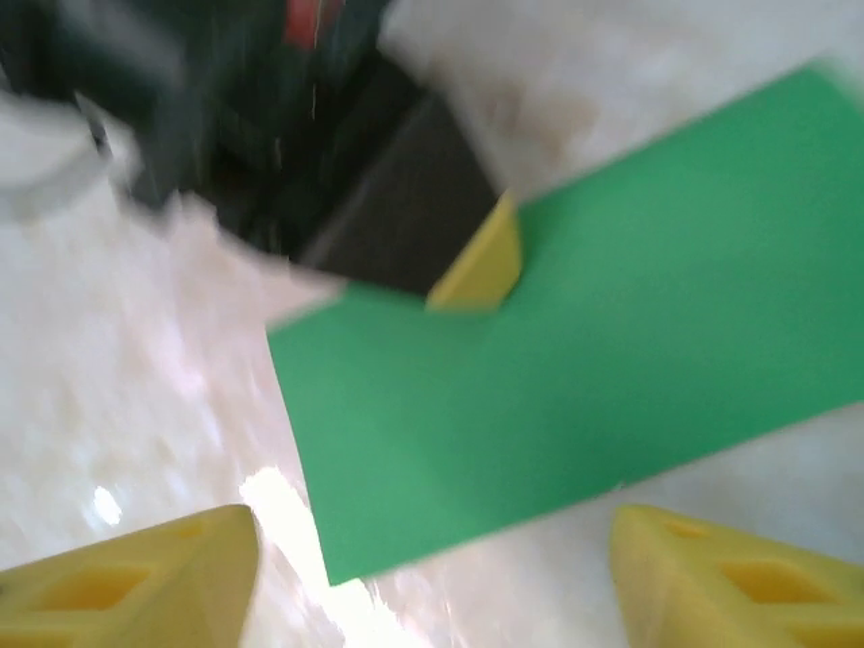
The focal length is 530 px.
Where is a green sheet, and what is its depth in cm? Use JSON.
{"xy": [682, 320], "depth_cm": 15.9}
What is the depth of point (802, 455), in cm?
14.0
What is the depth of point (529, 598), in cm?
15.1
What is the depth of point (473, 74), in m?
0.205
